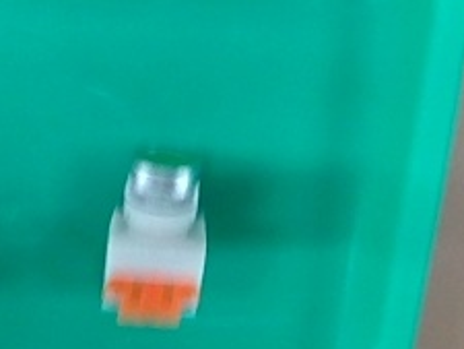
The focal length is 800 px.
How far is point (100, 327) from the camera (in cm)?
33.9
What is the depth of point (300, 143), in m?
0.32
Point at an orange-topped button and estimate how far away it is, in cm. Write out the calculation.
Position in the image: (159, 255)
Edges: (147, 325), (168, 163)
Size in the image = √((168 − 147)² + (325 − 163)²) = 163 px
True size ≈ 6.4 cm
Distance = focal length × true size ÷ size in the image = 800 × 6.4 ÷ 163 = 31.4 cm
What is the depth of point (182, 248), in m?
0.30
